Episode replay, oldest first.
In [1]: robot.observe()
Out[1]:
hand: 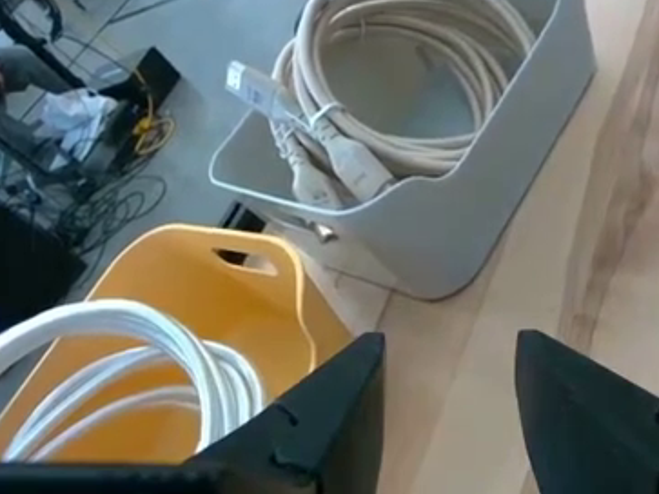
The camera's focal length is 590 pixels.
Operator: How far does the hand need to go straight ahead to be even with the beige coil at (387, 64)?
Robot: 28.0 cm
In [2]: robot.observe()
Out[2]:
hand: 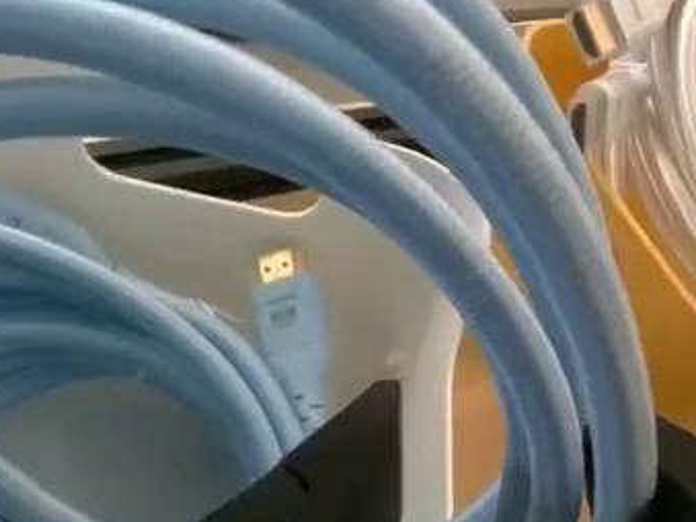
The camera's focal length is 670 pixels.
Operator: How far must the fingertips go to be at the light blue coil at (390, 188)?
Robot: 5.3 cm
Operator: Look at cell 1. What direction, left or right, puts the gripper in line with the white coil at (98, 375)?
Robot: left
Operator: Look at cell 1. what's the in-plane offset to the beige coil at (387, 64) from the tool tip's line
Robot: left 1.4 cm / up 4.0 cm
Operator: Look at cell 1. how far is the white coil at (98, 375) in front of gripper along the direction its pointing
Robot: 15.0 cm
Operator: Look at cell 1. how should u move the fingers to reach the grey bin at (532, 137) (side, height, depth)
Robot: right 6.1 cm / up 0.8 cm / forward 20.7 cm
